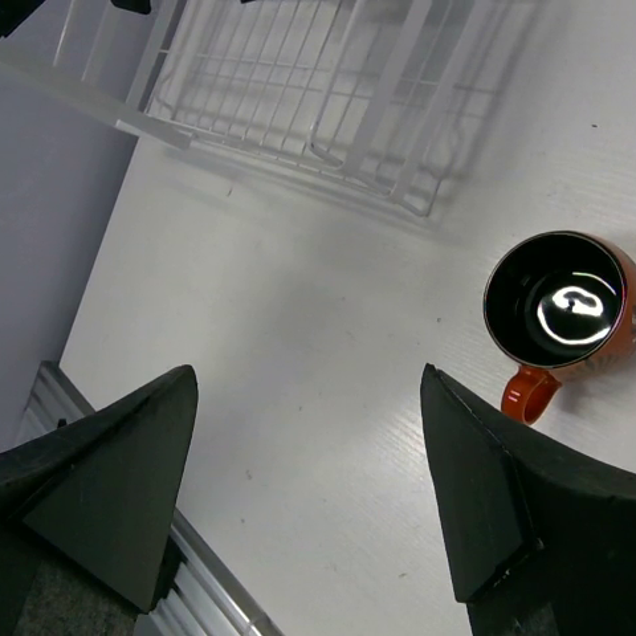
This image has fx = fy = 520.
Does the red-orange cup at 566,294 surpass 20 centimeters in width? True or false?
false

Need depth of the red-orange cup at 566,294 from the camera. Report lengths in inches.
about 11.9 inches

